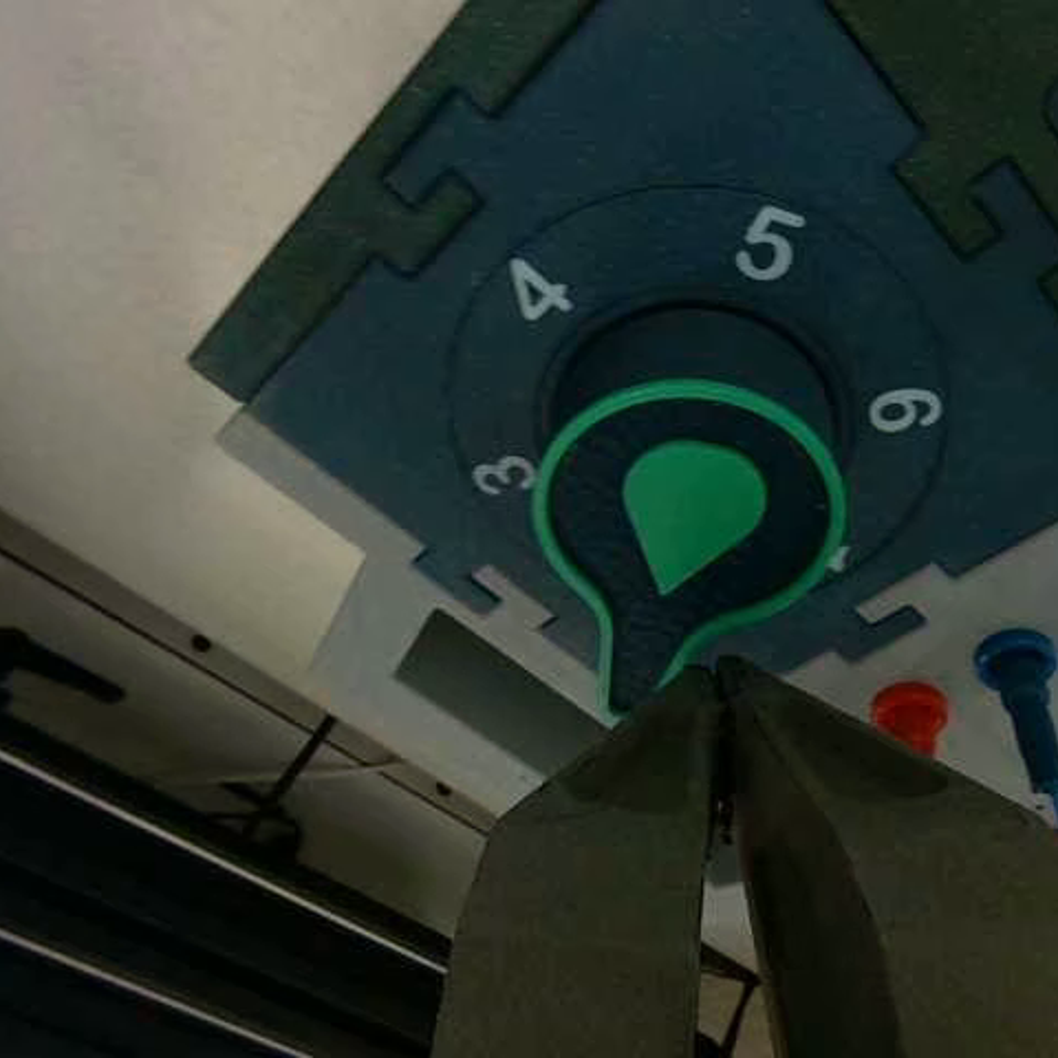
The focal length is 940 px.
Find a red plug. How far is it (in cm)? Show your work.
Pixel: (911, 708)
Edges: (875, 693), (944, 727)
Size in pixels = √((944 - 875)² + (727 - 693)²) = 77 px
True size ≈ 1.4 cm
Depth = focal length · true size / size in pixels = 940 · 1.4 / 77 = 17.1 cm
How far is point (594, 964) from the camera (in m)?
0.069
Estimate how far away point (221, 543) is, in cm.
28.2
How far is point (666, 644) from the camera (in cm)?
13.9
